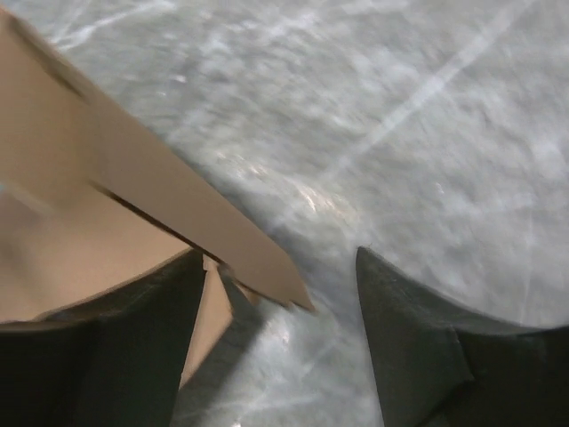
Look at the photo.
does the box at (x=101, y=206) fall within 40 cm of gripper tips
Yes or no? yes
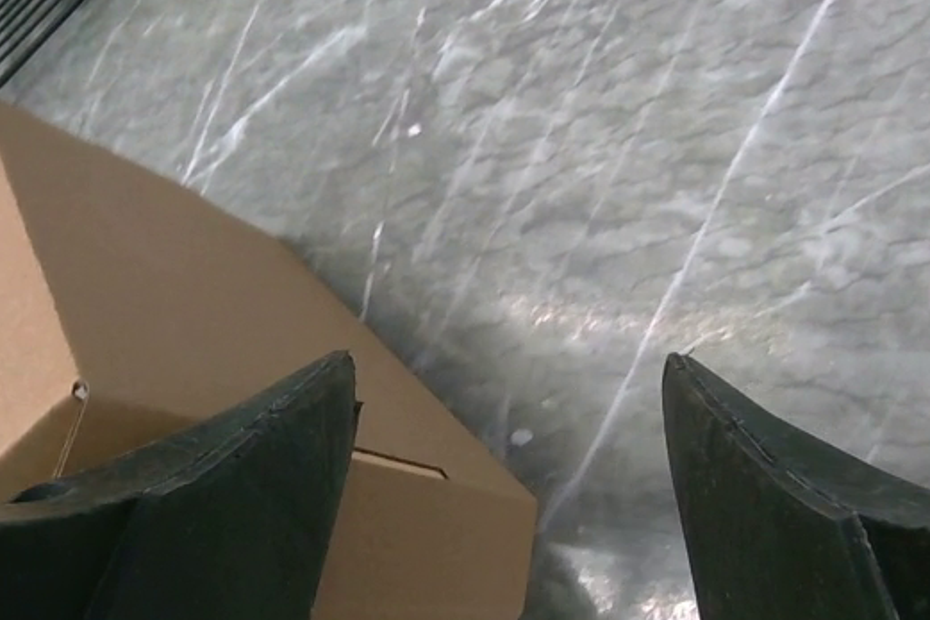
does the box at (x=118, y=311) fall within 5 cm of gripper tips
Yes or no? no
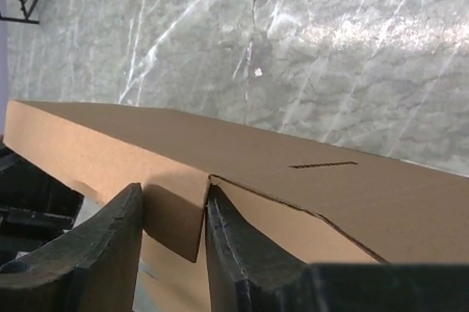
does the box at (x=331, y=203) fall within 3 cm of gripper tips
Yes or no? no
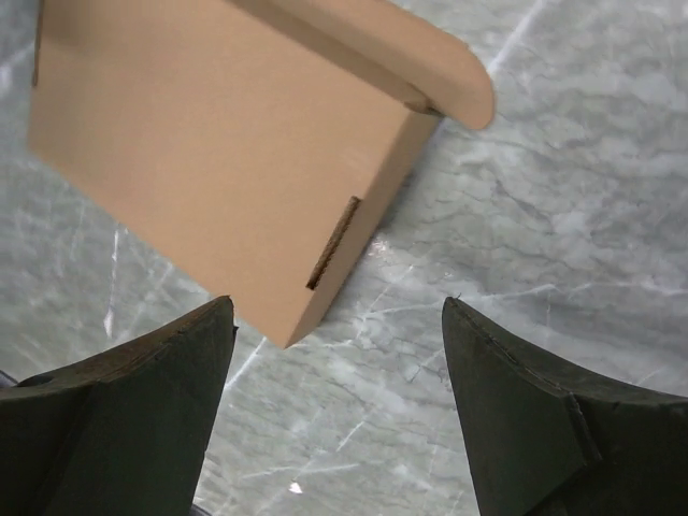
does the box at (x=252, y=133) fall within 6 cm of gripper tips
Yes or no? no
